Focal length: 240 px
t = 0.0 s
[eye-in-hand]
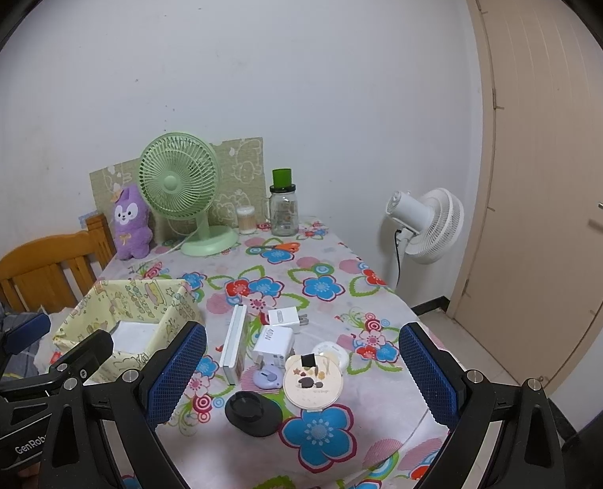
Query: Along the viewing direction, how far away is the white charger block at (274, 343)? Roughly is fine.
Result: 0.31m
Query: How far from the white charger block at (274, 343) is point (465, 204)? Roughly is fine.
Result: 1.20m
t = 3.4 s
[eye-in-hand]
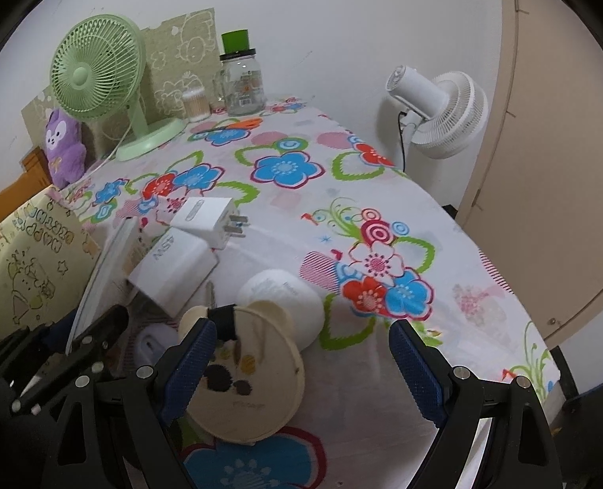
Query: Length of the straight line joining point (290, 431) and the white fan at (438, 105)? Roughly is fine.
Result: 0.70m
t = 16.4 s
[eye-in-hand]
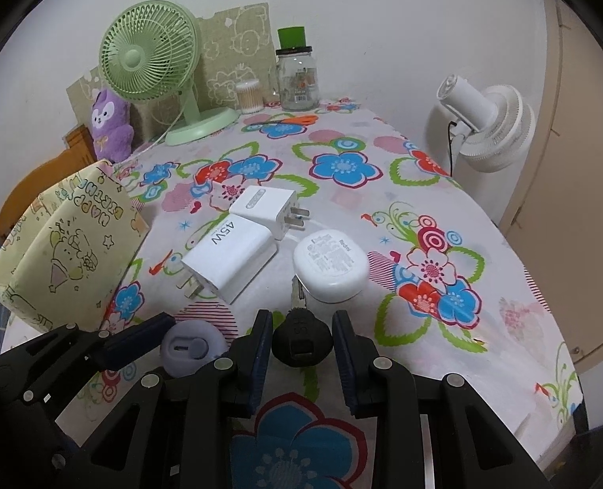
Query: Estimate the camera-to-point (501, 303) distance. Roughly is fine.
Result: 0.13m
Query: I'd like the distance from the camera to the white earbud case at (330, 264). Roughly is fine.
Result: 0.15m
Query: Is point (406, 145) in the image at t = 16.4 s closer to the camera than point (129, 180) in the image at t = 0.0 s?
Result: yes
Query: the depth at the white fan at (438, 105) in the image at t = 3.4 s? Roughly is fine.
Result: 0.48m
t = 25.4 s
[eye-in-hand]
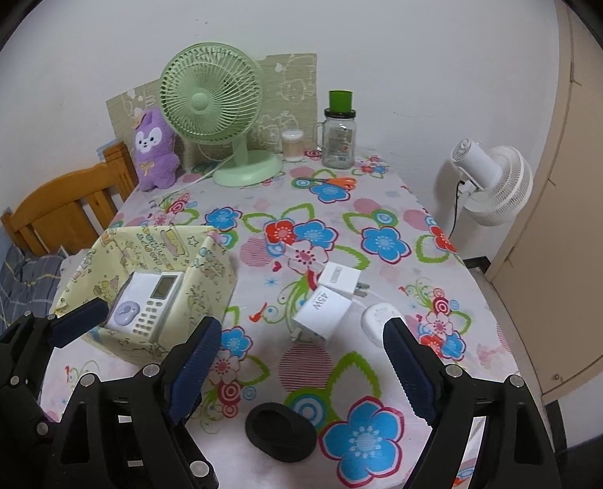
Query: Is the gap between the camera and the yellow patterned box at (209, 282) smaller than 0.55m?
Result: yes
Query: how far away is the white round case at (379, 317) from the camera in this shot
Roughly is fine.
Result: 0.25m
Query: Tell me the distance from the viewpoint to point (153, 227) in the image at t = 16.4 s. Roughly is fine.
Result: 0.23m
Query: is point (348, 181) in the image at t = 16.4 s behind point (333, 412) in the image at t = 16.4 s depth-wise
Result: yes
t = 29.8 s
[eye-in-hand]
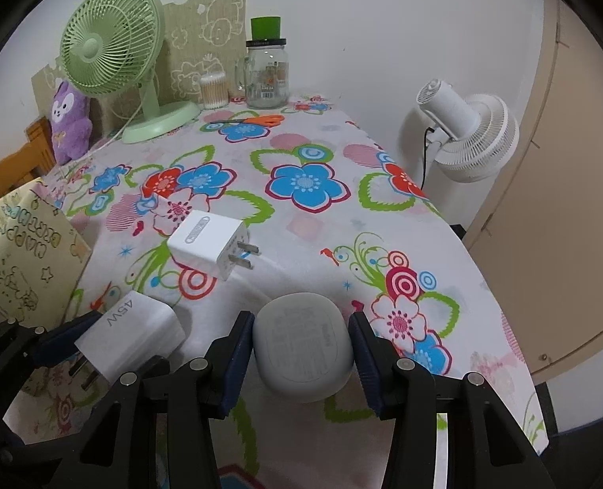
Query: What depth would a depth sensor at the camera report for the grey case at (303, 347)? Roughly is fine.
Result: 0.10m
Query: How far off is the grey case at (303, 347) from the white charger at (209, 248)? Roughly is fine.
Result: 0.09m
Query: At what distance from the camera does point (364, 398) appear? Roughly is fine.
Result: 0.11m
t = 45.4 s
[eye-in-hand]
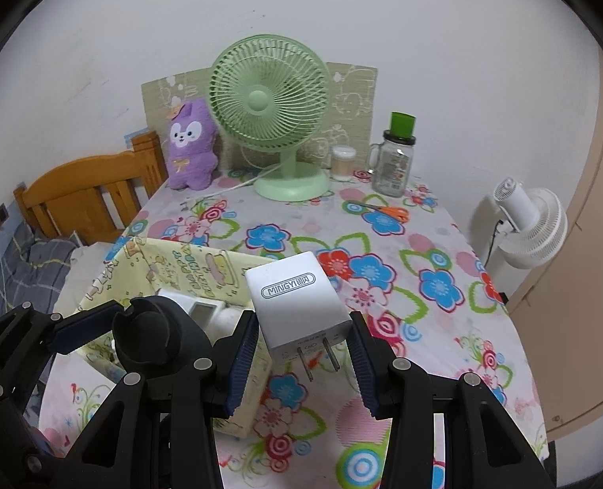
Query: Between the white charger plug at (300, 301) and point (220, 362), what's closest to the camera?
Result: point (220, 362)
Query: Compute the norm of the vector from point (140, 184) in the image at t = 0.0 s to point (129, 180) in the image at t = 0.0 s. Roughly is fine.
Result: 0.20m
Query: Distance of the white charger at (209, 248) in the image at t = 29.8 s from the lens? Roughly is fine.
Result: 0.15m
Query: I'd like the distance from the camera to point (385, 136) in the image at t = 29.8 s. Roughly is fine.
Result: 0.66m
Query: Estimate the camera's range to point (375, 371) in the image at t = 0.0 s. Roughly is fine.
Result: 0.28m
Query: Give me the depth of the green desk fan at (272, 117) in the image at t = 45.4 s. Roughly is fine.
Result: 0.34m
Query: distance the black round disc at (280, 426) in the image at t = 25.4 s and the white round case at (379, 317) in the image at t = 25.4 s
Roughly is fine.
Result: 0.16m
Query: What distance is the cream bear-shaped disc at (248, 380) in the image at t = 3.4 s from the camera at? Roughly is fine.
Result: 0.10m
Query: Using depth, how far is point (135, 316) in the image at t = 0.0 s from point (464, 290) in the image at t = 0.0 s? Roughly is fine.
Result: 1.50m
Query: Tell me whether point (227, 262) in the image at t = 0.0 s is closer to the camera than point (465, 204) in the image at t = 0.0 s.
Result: yes
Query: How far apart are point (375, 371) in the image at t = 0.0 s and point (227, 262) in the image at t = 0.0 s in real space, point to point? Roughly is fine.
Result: 0.42m
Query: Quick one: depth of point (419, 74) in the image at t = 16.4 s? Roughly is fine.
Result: 0.51m
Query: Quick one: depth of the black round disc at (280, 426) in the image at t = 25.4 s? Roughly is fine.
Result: 0.18m
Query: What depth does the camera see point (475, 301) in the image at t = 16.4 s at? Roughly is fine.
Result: 0.14m
